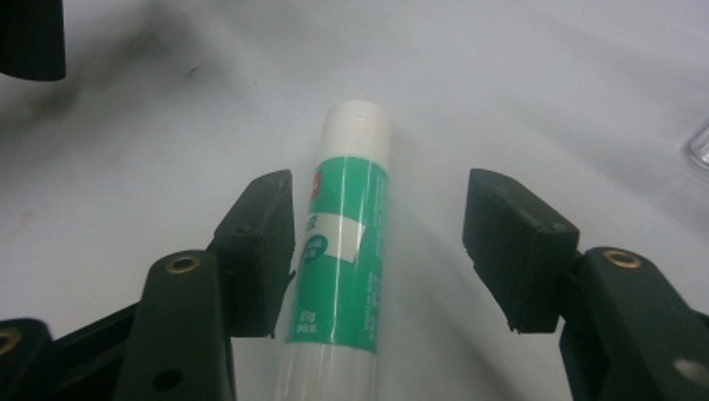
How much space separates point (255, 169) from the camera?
0.489 feet

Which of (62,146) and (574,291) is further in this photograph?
(62,146)

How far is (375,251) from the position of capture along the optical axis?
0.344 ft

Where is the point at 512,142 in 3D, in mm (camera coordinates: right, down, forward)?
(62, -23, 142)

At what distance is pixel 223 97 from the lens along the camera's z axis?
17.4cm

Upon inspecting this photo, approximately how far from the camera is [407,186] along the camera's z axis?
0.448ft

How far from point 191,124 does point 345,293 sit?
0.118 metres

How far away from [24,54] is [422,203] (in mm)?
173

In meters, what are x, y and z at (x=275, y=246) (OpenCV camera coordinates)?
(-0.018, 0.011, 0.083)

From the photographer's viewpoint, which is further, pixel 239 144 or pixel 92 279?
pixel 239 144

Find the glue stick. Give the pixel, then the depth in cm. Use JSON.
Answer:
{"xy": [346, 243], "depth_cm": 10.1}

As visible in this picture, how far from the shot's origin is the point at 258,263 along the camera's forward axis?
0.239 ft

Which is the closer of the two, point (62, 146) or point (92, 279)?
point (92, 279)

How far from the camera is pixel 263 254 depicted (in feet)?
0.242

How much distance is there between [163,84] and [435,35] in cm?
14.0

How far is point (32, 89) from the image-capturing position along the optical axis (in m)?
0.195

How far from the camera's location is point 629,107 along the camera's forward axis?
0.476ft

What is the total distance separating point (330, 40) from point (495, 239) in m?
0.145
